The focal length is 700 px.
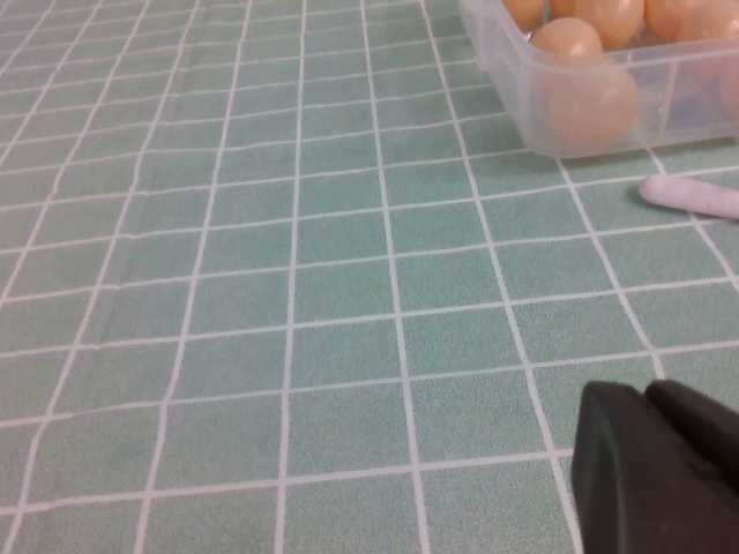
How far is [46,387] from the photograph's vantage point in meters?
0.30

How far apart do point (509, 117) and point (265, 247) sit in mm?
172

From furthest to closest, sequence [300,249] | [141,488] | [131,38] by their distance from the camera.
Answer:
[131,38], [300,249], [141,488]

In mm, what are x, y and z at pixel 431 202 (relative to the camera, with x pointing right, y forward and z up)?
(31, 364, 42)

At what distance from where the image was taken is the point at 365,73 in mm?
485

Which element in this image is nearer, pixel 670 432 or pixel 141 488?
pixel 670 432

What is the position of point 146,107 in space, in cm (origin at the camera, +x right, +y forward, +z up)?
(-15.4, 48.4, 12.1)

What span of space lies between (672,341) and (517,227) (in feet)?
0.30

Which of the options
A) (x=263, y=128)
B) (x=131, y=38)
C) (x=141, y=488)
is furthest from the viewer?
(x=131, y=38)

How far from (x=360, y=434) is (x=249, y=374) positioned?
57 millimetres

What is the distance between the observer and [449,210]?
357 mm

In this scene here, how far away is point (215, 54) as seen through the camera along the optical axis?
537 millimetres

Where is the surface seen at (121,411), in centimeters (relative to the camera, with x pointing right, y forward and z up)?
(-10.0, 28.3, -5.1)

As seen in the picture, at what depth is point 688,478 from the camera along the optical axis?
0.08 metres

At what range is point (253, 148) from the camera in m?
0.43

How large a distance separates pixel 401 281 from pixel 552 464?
11.2 cm

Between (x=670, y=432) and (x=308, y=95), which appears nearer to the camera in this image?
(x=670, y=432)

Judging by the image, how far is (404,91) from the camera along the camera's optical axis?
18.02 inches

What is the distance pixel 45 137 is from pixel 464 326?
328 mm

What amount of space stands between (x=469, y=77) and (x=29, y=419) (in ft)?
1.08

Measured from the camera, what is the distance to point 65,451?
0.889 ft

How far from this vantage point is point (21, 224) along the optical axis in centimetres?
39.4

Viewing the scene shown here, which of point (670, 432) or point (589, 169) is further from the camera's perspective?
point (589, 169)
